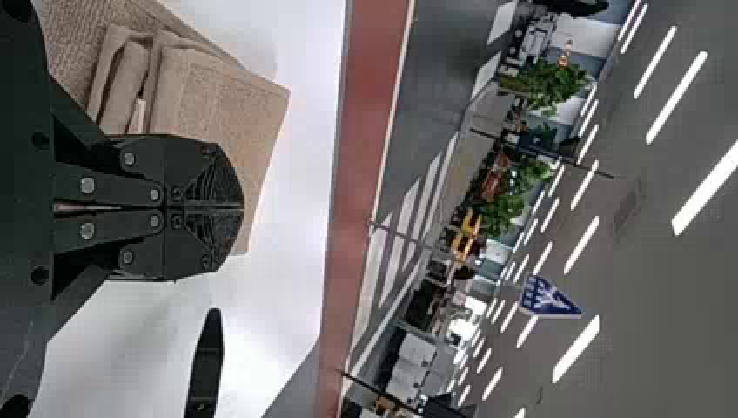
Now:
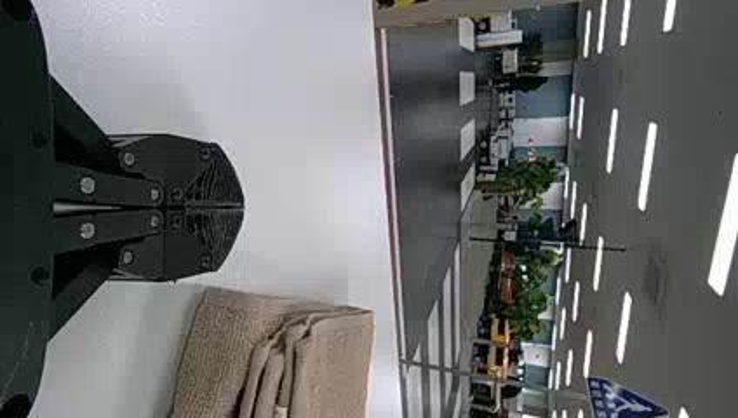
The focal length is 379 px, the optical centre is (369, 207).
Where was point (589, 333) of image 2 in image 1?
[549, 244]
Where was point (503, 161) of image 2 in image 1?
[533, 57]
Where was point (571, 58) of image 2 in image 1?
out of view
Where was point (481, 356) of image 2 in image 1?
[447, 239]
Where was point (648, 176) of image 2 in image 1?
[670, 110]
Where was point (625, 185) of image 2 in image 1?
[644, 115]
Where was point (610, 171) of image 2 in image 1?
[636, 96]
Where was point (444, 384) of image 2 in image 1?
[406, 251]
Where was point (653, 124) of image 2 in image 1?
[704, 53]
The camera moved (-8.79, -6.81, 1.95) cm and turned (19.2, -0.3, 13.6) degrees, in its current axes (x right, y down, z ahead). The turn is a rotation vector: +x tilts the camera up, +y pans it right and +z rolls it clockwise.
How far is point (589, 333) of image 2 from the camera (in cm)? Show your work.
Match in image 1: (549, 244)
Lens distortion: small
With the camera's turn undone = (549, 244) rotated by (-19.2, 0.3, -13.6) degrees = (585, 331)
Shift in x = 585 - 589 = -4 px, too small to triangulate
Depth ≈ 775.9 cm
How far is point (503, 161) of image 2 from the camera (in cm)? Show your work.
Match in image 1: (533, 57)
Lens distortion: small
With the camera's turn undone = (533, 57) rotated by (-19.2, 0.3, -13.6) degrees = (499, 159)
Shift in x = 499 - 503 = -4 px, too small to triangulate
Depth ≈ 911.5 cm
